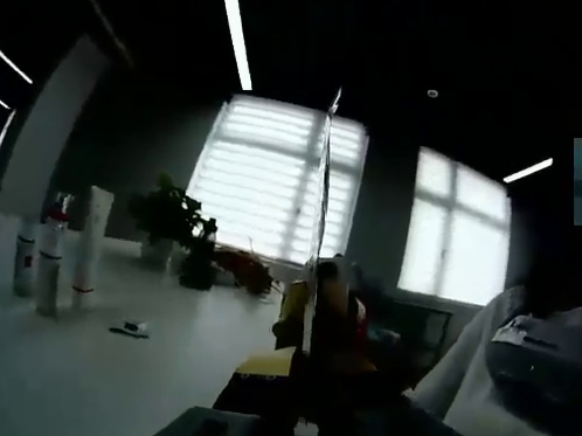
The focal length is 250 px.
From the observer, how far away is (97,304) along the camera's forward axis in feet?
1.030

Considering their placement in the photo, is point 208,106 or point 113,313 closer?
point 113,313

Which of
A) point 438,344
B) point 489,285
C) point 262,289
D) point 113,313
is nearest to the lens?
point 113,313

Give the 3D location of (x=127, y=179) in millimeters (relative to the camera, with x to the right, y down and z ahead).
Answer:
(-1882, -476, 2392)

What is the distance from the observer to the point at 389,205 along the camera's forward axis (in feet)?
8.063

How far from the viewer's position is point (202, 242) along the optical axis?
2.857 ft

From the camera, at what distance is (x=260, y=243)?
7.760 ft

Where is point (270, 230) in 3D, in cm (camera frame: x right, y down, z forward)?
(-19.8, 12.4, 239.1)

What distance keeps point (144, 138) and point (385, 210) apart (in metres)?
2.879

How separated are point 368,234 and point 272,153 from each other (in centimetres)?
128.8

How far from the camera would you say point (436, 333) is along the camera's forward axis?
1980 millimetres

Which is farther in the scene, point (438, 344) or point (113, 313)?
point (438, 344)

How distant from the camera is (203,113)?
2569mm

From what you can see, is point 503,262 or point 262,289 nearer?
point 262,289

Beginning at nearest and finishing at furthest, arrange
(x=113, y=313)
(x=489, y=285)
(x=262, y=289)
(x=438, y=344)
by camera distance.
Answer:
(x=113, y=313)
(x=262, y=289)
(x=438, y=344)
(x=489, y=285)

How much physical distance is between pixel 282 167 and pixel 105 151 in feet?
7.643

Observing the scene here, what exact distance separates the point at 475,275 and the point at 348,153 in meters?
2.110

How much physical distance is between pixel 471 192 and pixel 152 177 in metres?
3.805

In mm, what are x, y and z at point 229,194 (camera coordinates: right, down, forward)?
(-619, -240, 2448)

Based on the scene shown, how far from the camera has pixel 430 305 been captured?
2.257m

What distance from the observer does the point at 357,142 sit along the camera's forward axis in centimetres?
259.1

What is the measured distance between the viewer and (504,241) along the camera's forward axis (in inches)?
95.34

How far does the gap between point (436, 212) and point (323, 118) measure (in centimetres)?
166.5
